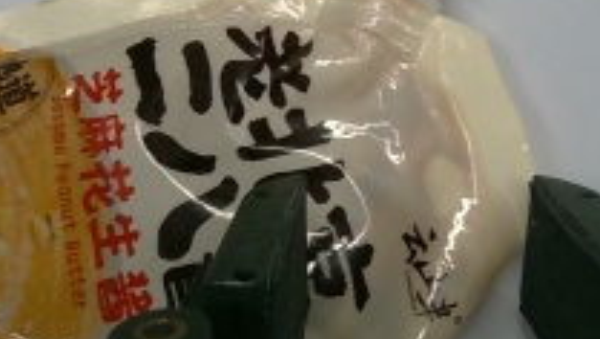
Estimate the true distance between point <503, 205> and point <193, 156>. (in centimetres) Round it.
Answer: 5 centimetres.
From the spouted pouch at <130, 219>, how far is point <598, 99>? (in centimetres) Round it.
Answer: 9 centimetres.
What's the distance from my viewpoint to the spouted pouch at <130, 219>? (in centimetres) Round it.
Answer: 11 centimetres.
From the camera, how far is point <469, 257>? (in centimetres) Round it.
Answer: 10 centimetres.
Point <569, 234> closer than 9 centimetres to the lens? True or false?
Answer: True.
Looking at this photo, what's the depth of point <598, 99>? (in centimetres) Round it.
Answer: 12 centimetres.
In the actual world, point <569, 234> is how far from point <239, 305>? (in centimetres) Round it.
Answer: 4 centimetres.
